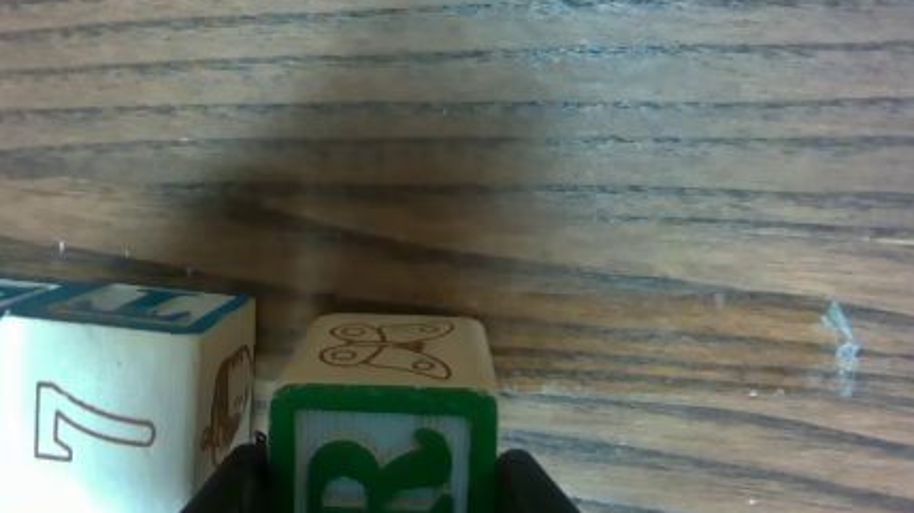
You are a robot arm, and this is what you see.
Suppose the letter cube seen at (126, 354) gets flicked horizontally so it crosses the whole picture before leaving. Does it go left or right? right
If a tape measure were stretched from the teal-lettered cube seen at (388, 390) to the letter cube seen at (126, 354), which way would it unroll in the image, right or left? left
